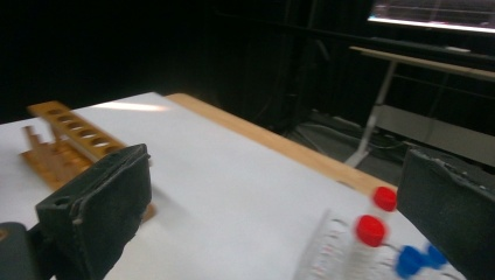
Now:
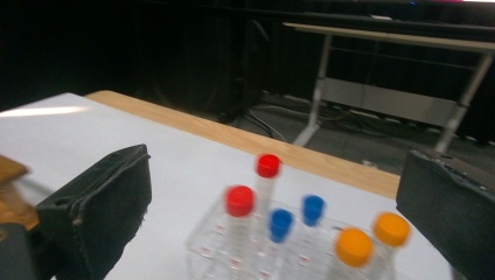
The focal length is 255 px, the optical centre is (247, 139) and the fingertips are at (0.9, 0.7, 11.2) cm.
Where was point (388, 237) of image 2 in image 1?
out of view
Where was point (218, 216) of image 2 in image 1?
[323, 237]
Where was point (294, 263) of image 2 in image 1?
out of view
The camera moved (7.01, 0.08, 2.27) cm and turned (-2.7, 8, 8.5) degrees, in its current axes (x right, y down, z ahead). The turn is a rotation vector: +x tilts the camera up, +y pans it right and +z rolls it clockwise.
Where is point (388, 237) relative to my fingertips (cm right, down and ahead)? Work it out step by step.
Same point in image 1: out of view, so can't triangulate
Depth ~ 15.9 cm
Right of the camera = (x - centre x) * depth / focal length = (388 - 247) * 15.9 / 255 = 8.8 cm
Down from the camera = (y - centre y) * depth / focal length = (237 - 139) * 15.9 / 255 = 6.1 cm
Offset = (right, down, depth) - fingertips = (8.8, 6.1, 15.9) - (0.9, 0.7, 11.2) = (7.9, 5.4, 4.7) cm
Would the fingertips close on that exact spot? no
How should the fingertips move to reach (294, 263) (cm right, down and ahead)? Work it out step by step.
Same point in image 1: out of view, so can't triangulate
Depth ~ 19.1 cm
Right of the camera = (x - centre x) * depth / focal length = (294 - 247) * 19.1 / 255 = 3.5 cm
Down from the camera = (y - centre y) * depth / focal length = (263 - 139) * 19.1 / 255 = 9.3 cm
Offset = (right, down, depth) - fingertips = (3.5, 9.3, 19.1) - (0.9, 0.7, 11.2) = (2.6, 8.6, 7.9) cm
Would the fingertips close on that exact spot? no
